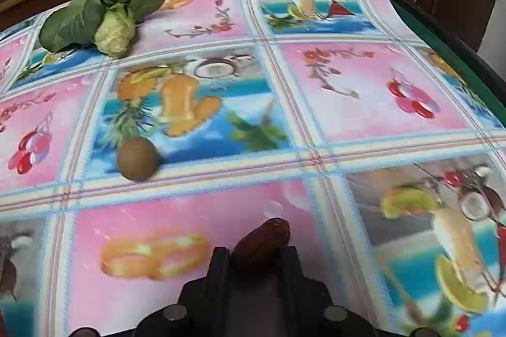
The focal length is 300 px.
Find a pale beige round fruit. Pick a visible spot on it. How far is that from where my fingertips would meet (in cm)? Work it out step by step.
Where the fingertips would meet: at (254, 265), depth ≈ 12.9 cm
Pale beige round fruit: at (137, 154), depth ≈ 14.0 cm
Ahead = object depth − fingertip depth = 14.0 − 12.9 = 1.1 cm
Right of the fingertips ≈ -5.7 cm
Down from the fingertips ≈ -5.0 cm
Total distance = √(ahead² + right² + down²) = √(1.1² + (-5.7)² + (-5.0)²) = 7.7 cm
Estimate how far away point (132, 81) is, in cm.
20.6
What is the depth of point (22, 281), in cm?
11.2
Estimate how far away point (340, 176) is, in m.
0.149
